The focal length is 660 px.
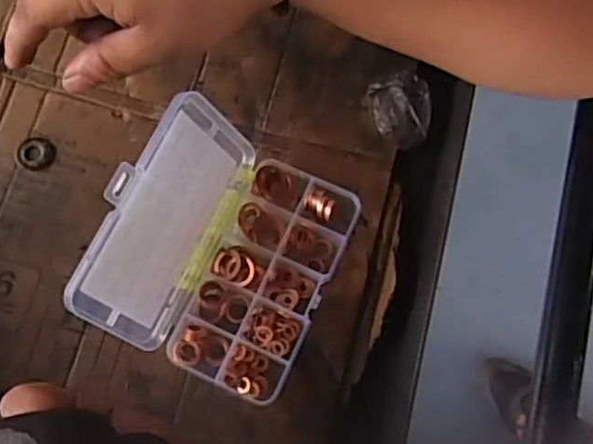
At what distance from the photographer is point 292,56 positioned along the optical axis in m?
0.42

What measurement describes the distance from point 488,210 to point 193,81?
839 mm

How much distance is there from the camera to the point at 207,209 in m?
0.38

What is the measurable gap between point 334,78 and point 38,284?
0.702 ft

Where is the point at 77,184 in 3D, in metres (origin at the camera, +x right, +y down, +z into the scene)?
(-0.129, -0.022, 0.386)

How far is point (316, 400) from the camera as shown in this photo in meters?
0.37

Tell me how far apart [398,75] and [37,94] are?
0.22m

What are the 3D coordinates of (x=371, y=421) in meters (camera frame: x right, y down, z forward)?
(0.041, 0.109, 0.365)

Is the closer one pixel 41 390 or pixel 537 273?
pixel 41 390

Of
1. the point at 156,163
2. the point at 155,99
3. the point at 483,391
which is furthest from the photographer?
the point at 483,391

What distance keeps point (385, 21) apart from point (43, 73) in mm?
212

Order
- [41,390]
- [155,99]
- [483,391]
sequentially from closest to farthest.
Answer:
[41,390] < [155,99] < [483,391]

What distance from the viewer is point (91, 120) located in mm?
399

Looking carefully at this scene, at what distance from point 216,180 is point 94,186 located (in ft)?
0.24

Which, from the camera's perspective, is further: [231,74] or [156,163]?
[231,74]

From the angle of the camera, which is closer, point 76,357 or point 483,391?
point 76,357

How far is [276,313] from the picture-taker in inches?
14.42

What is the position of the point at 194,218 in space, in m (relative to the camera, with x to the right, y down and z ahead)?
(-0.057, -0.002, 0.370)

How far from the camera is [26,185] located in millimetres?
382

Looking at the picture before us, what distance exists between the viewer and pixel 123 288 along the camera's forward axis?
1.103 ft

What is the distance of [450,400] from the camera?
1.14 metres

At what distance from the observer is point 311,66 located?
0.41 m

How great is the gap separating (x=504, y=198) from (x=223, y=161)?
85.8 centimetres
